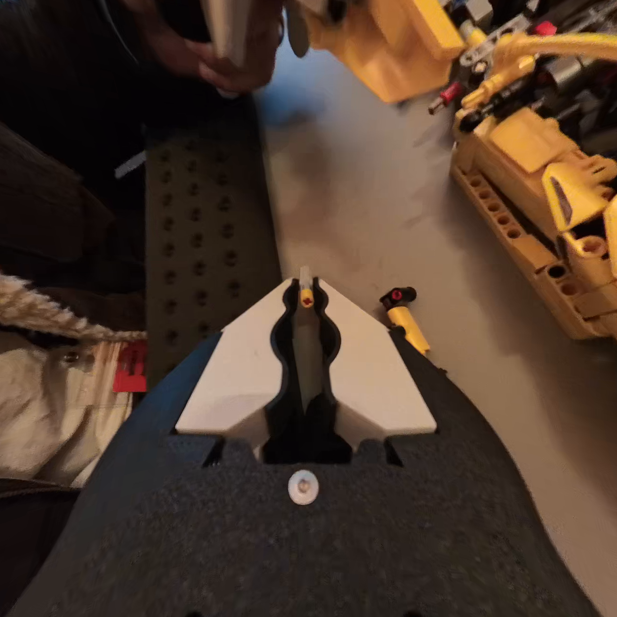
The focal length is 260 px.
Along the camera's viewing axis, the small yellow pin seen at (307, 298) is 13.1 cm out.
Going straight from pixel (269, 175) to the small yellow pin seen at (307, 298) covers 11.7 cm.
From the viewpoint of this photo, pixel (527, 63) is 9.4 cm away.
The camera's distance to pixel (132, 125) is greater than its distance to pixel (554, 47) by 18.5 cm.
Pixel (73, 47) and pixel (554, 47) sit about 30.8 cm from each other.
The vector from pixel (58, 236) to pixel (132, 125) has a length of 14.4 cm.
As the crow flies, pixel (599, 24) to pixel (527, 63) is 2.2 cm.
